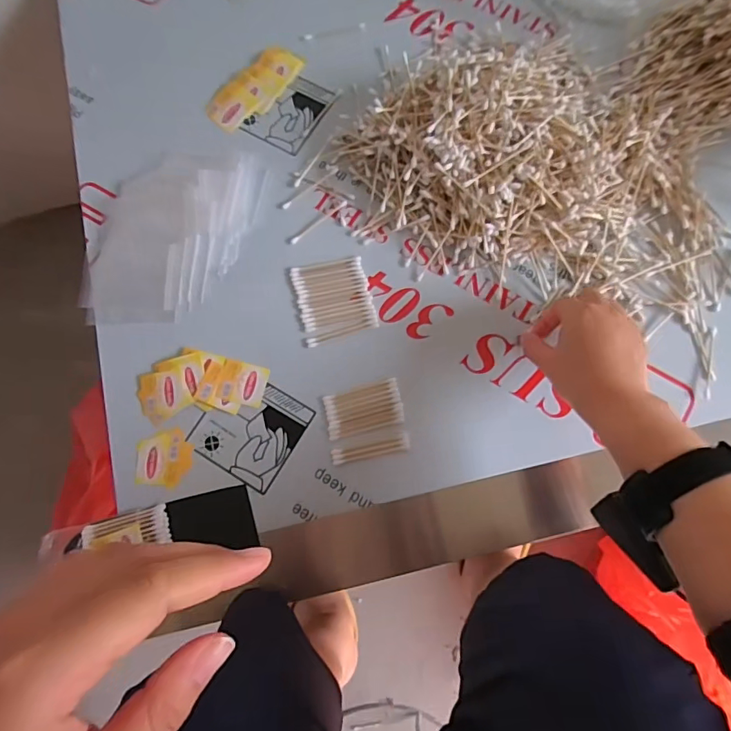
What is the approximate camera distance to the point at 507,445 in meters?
0.451

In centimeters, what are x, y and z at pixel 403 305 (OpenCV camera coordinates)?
(3.8, -6.0, 48.6)

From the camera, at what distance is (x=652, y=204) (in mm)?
486

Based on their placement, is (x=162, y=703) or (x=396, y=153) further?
(x=396, y=153)

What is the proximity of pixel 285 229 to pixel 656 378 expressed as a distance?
15.58 inches

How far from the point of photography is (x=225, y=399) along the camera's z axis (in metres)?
0.465

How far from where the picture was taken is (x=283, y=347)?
480 millimetres

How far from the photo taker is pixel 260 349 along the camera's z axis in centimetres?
48.4

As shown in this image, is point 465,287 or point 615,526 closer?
point 615,526

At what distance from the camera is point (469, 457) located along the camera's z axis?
44.8cm

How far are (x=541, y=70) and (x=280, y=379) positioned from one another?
420mm

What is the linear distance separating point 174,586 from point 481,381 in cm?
34.8

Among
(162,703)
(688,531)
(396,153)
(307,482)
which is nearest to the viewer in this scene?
(162,703)

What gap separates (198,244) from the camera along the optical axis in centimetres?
50.0

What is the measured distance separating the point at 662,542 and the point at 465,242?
30.4cm

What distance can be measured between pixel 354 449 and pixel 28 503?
3.086ft

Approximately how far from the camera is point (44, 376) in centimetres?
104.0

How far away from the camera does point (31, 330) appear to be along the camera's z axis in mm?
1019

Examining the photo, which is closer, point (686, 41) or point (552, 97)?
point (552, 97)

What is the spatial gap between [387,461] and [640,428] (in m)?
0.210

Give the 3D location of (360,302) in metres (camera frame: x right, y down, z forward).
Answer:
(-0.005, -0.062, 0.483)

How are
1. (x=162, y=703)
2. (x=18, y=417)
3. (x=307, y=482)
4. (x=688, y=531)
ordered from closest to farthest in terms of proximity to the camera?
(x=162, y=703), (x=688, y=531), (x=307, y=482), (x=18, y=417)

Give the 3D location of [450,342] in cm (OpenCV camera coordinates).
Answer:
(8.3, -2.2, 47.3)
